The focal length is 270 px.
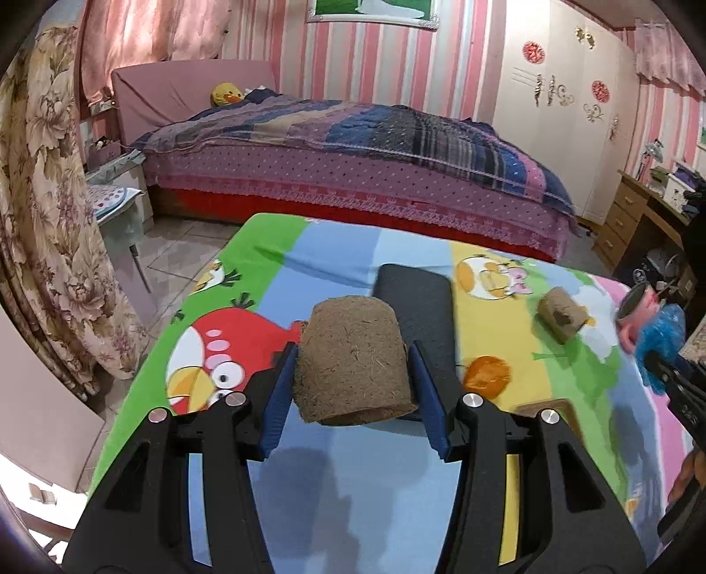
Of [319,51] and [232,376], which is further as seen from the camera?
[319,51]

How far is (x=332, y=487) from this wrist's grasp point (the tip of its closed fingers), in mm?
95

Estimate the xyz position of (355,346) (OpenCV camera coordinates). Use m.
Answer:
(0.001, 0.026, 0.109)

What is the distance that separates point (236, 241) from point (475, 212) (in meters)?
0.865

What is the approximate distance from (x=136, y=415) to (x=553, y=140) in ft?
9.002

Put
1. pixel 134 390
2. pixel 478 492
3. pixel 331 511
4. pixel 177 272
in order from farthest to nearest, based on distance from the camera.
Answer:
pixel 177 272 > pixel 134 390 > pixel 331 511 > pixel 478 492

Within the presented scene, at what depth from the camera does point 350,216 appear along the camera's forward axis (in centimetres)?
103.8

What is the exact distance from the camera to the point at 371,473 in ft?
0.469

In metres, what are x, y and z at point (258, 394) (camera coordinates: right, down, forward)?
(-0.030, 0.036, 0.079)

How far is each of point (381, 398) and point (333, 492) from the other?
0.096 metres

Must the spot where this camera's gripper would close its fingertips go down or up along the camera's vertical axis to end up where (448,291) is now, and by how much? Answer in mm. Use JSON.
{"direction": "up", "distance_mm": 24}

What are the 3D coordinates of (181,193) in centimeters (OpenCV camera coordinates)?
(-86.9, -44.4, 113.1)

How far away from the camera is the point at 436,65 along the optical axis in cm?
196.6

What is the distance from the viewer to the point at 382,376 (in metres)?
0.102

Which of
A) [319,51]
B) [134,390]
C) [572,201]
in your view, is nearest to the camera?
[134,390]

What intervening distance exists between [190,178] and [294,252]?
1.123 m

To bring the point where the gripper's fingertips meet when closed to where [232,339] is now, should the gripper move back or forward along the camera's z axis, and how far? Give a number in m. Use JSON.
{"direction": "forward", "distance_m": 0.082}

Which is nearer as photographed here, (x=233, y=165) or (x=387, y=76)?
(x=233, y=165)

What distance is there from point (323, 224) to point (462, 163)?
72.4cm

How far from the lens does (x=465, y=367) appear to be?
0.685 feet

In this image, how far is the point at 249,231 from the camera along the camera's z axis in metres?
0.335

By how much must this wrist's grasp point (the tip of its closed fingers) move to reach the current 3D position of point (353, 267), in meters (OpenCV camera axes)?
(0.001, -0.049, 0.161)

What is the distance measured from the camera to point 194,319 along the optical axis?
0.733 feet

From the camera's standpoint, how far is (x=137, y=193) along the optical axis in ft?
1.816

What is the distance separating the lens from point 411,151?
0.863m

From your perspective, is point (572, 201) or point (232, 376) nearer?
point (232, 376)

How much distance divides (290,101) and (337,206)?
173.3 cm
